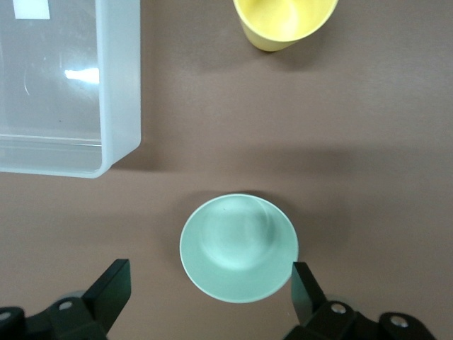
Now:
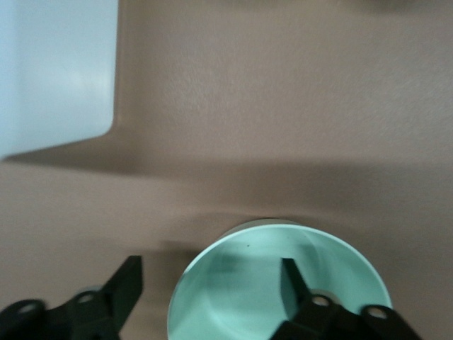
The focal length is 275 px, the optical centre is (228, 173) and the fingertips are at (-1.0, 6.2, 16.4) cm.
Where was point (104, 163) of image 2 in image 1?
[137, 165]
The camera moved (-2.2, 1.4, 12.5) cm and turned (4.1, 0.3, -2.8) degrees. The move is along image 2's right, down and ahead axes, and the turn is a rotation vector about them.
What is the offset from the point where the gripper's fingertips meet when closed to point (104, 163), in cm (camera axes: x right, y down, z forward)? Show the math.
Same point in image 1: (137, 165)
Lens distortion: small
Corrected for the turn = (137, 165) rotated by (-4.1, -0.3, 2.8) degrees = (135, 180)
Shift in x = 135 − 104 = 31 px
Pixels from centre = 135 − 228 = -93 px
Depth = (focal length × move right − pixels from centre × move ahead) / shift = (275 × (-2.2) − (-93) × 12.5) / 31 = (-605 − (-1162.5)) / 31 = 557.5 / 31 = 18.0 cm
Right of the camera = (x − centre x) × depth / focal length = (104 − 228) × 18.0 / 275 = -8.1 cm
Down from the camera = (y − centre y) × depth / focal length = (163 − 173) × 18.0 / 275 = -0.7 cm
Offset = (right, down, depth) − fingertips = (-8.1, -0.7, 18.0) − (-1.0, 6.2, 16.4) = (-7.1, -6.9, 1.6) cm
Between the fingers? no
